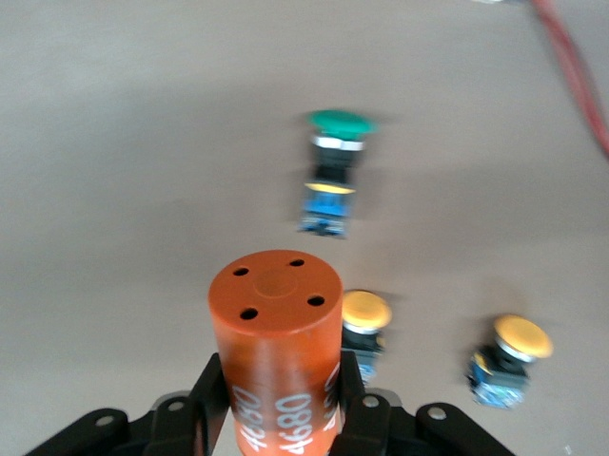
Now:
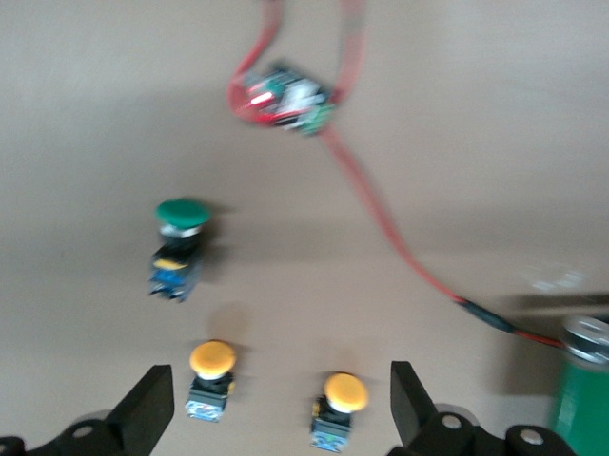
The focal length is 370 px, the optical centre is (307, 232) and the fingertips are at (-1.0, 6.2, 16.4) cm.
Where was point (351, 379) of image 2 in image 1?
[524, 321]
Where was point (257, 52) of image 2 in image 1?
out of view
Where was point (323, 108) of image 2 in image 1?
out of view
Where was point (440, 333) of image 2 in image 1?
out of view
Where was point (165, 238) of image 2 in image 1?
[321, 154]
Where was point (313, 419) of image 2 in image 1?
[476, 373]
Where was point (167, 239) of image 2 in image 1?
[325, 156]
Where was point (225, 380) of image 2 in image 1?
[377, 334]
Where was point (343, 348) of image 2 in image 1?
[511, 285]
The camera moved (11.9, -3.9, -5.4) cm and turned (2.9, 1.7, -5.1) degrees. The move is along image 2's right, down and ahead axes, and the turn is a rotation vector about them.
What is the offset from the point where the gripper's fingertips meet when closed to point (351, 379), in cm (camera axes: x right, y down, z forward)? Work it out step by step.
In image 1: (524, 321)
Lens distortion: small
With the camera's turn undone = (524, 321) rotated by (-2.9, -1.7, 5.1) degrees = (503, 358)
Parallax in x = 503 - 351 = 152 px
Pixels from centre = 503 - 307 = 196 px
Depth = (focal length * move right - pixels from centre * move ahead) / parallax = (370 * 11.9 - 196 * (-5.4)) / 152 = (4403 - (-1058.4)) / 152 = 5461.4 / 152 = 35.9 cm
Right of the camera = (x - centre x) * depth / focal length = (351 - 307) * 35.9 / 370 = 4.3 cm
Down from the camera = (y - centre y) * depth / focal length = (379 - 232) * 35.9 / 370 = 14.3 cm
From the fingertips = (right, down, depth) - fingertips = (4.3, 14.3, 35.9) - (-1.0, 6.2, 16.4) = (5.3, 8.1, 19.5) cm
Between the fingers? no
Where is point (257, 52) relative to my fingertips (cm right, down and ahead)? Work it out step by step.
In image 1: out of view, so can't triangulate
Depth by eye ≈ 25.3 cm
Right of the camera = (x - centre x) * depth / focal length = (257 - 307) * 25.3 / 370 = -3.4 cm
Down from the camera = (y - centre y) * depth / focal length = (52 - 232) * 25.3 / 370 = -12.3 cm
From the fingertips = (right, down, depth) - fingertips = (-3.4, -12.3, 25.3) - (-1.0, 6.2, 16.4) = (-2.4, -18.5, 8.9) cm
Between the fingers? no
